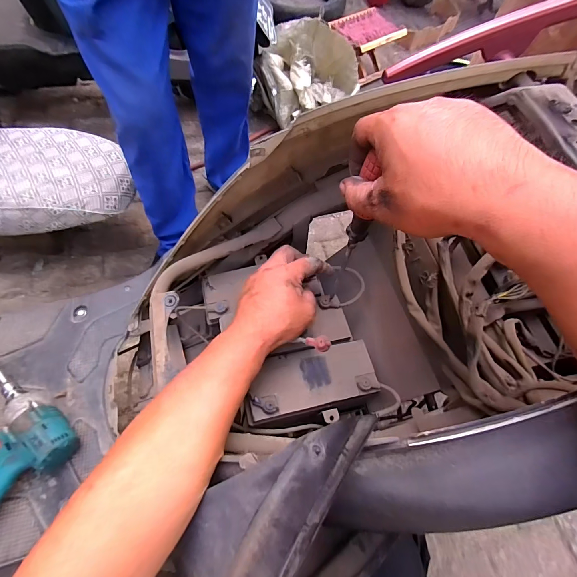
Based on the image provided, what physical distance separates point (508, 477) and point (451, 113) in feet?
0.789

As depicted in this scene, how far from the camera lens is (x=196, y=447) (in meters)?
0.277

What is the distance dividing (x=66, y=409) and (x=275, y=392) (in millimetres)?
369

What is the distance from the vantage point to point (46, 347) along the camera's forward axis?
1.849 feet

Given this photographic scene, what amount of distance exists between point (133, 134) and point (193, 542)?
2.192ft

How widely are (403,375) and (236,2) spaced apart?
0.727 m

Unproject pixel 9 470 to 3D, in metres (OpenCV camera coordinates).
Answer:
(-0.384, 0.251, 0.441)

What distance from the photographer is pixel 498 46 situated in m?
0.333

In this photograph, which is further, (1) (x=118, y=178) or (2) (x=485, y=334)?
(1) (x=118, y=178)

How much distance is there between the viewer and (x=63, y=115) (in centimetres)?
142.0

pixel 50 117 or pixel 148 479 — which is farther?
pixel 50 117

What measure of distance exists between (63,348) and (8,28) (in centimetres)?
134.9

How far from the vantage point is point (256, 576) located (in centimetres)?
24.9

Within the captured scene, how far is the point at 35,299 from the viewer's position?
0.966m

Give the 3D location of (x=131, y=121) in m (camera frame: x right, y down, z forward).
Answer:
(-0.300, -0.320, 0.613)

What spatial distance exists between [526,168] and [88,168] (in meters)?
0.945

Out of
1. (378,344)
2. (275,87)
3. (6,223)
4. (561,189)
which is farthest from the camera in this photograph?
(275,87)

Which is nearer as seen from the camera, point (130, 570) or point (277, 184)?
point (130, 570)

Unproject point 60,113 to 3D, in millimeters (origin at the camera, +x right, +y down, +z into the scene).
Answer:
(-1005, -773, 1409)

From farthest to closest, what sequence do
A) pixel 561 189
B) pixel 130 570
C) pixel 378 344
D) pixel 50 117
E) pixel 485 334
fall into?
1. pixel 50 117
2. pixel 378 344
3. pixel 485 334
4. pixel 130 570
5. pixel 561 189

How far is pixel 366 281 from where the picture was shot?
509 mm

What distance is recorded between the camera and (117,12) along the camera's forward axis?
0.531m

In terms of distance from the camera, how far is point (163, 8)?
23.06 inches
